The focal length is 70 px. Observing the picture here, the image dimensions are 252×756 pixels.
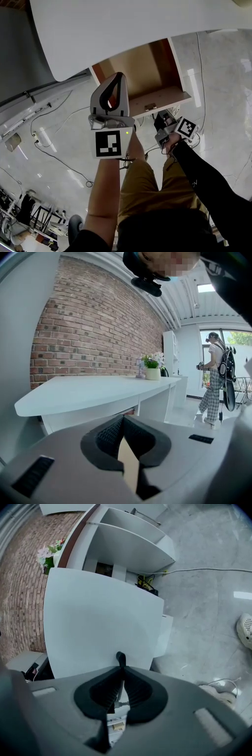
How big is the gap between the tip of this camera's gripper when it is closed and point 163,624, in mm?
491

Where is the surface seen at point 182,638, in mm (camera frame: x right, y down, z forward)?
(404, 58, 462)

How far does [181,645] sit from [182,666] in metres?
0.156

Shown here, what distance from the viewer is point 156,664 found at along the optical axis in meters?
0.650

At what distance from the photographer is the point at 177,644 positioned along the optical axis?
0.492 meters

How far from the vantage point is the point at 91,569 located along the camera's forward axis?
58.3 cm

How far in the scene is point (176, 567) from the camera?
18.13 inches

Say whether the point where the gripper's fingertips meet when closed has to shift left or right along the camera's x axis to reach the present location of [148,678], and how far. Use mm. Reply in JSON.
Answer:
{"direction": "right", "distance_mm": 36}

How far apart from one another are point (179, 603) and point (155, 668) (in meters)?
0.615

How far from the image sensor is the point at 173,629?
0.538m

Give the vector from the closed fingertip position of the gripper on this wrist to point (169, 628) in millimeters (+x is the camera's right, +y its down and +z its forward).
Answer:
(360, -61, 439)

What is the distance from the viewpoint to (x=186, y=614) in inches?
17.45

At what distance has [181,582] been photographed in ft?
1.488

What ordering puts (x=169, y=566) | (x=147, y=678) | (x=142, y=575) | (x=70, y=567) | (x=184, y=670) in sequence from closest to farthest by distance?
(x=147, y=678), (x=70, y=567), (x=184, y=670), (x=169, y=566), (x=142, y=575)

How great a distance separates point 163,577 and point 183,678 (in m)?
0.878

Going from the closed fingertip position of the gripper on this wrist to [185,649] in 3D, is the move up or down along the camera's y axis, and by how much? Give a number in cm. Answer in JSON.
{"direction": "down", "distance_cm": 8.6}

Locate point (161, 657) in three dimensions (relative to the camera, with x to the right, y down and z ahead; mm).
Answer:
(318, 242, 613)

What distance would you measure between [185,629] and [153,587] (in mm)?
553

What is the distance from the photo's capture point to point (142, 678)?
2.69 inches

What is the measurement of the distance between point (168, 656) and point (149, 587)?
28.66 inches

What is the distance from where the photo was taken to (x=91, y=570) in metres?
0.587

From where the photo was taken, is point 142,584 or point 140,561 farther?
point 142,584

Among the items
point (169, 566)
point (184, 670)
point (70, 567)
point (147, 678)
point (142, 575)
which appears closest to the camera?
point (147, 678)

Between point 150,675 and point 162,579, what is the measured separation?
841mm

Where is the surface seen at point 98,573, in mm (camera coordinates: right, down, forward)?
(-315, -660, 706)

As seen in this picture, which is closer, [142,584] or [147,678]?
[147,678]

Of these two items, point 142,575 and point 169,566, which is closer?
point 169,566
